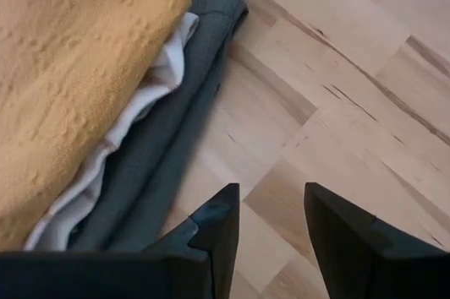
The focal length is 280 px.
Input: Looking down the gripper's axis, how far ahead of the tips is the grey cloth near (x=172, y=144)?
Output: 9.6 centimetres
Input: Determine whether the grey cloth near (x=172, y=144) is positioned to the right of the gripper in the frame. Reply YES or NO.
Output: NO
